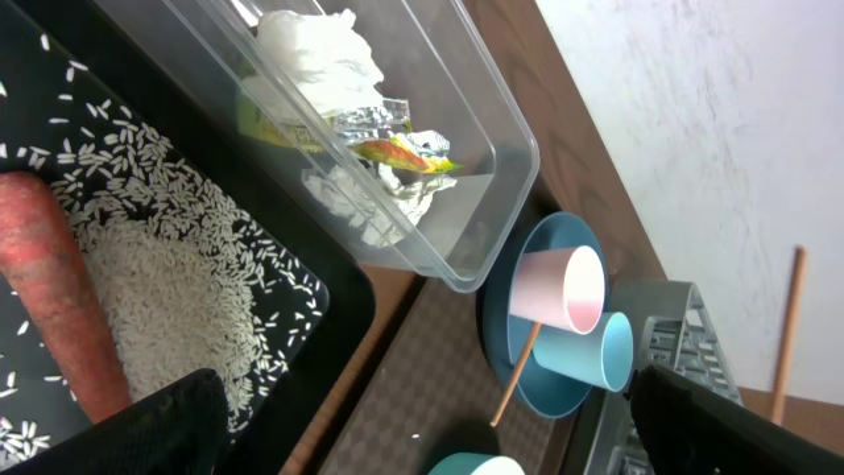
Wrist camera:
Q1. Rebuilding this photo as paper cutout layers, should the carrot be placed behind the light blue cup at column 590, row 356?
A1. no

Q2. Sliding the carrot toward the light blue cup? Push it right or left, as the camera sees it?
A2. right

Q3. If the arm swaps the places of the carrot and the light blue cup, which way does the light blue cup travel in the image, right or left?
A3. left

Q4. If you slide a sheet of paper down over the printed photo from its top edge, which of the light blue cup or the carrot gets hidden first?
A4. the carrot

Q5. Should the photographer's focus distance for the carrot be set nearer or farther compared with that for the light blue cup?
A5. nearer

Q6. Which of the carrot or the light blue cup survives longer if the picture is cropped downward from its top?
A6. the light blue cup

